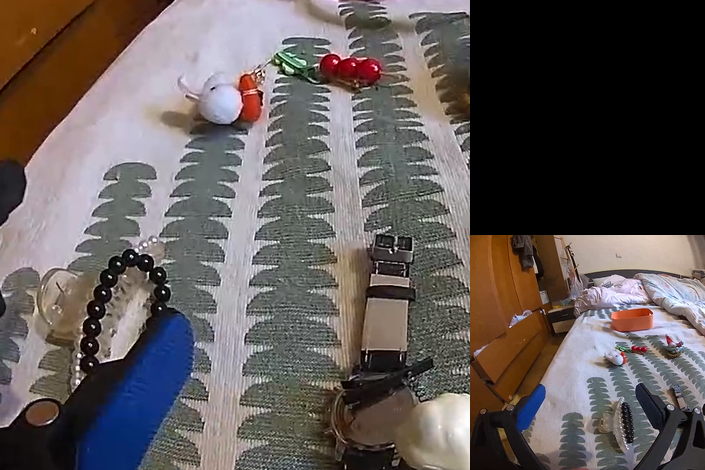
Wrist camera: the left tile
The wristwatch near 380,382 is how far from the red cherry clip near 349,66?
Looks like 24.8 cm.

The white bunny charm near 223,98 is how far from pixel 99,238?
Looks like 12.7 cm.

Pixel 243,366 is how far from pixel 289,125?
Looks like 17.8 cm.

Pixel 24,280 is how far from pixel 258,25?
Looks like 32.5 cm.

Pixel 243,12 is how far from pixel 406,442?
Looks like 45.8 cm.

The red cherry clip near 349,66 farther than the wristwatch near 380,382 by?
Close to 15.8 cm.

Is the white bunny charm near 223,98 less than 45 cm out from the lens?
Yes.

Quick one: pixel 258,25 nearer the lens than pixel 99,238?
No.

